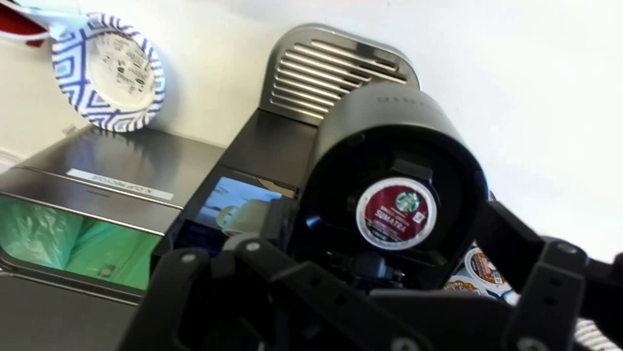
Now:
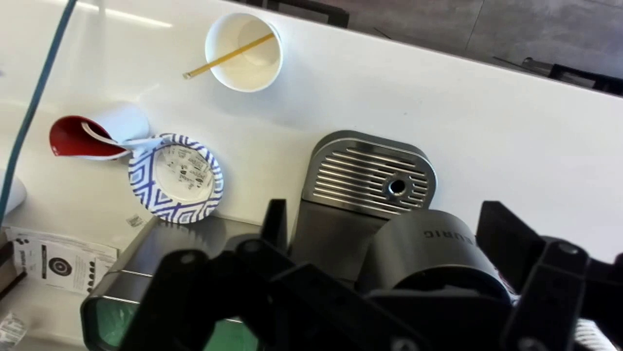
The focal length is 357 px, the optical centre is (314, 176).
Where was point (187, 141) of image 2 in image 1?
[119, 24]
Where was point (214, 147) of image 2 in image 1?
[156, 40]
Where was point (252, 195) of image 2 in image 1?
[202, 105]
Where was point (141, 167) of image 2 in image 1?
[69, 58]
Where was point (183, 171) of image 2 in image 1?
[120, 69]
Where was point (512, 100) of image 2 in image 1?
out of view
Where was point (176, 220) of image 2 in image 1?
[111, 127]
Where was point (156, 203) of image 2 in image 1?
[89, 105]
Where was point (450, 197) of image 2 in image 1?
hidden
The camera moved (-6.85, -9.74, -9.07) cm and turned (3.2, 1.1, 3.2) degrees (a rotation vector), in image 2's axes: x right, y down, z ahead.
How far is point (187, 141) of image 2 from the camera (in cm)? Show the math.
Same point in image 1: (119, 24)
Lens distortion: small
With the camera's turn undone = (119, 24) rotated by (-3.2, -1.1, -3.2) degrees = (107, 57)
Disparity in y = 57 - 141 = -84 px
Pixels from centre = 57 - 176 = -119 px
Depth = (focal length * move down - pixels from centre * move ahead) / disparity = (357 * (-9.74) - (-119) * (-9.07)) / (-84) = (-3477.18 - 1079.33) / (-84) = -4556.51 / (-84) = 54.2 cm
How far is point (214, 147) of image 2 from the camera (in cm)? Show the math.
Same point in image 1: (156, 40)
Lens distortion: small
With the camera's turn undone = (156, 40) rotated by (-3.2, -1.1, -3.2) degrees = (144, 70)
Disparity in y = 70 - 147 = -77 px
Pixels from centre = 70 - 176 = -106 px
Depth = (focal length * move down - pixels from centre * move ahead) / disparity = (357 * (-9.74) - (-106) * (-9.07)) / (-77) = (-3477.18 - 961.42) / (-77) = -4438.6 / (-77) = 57.6 cm
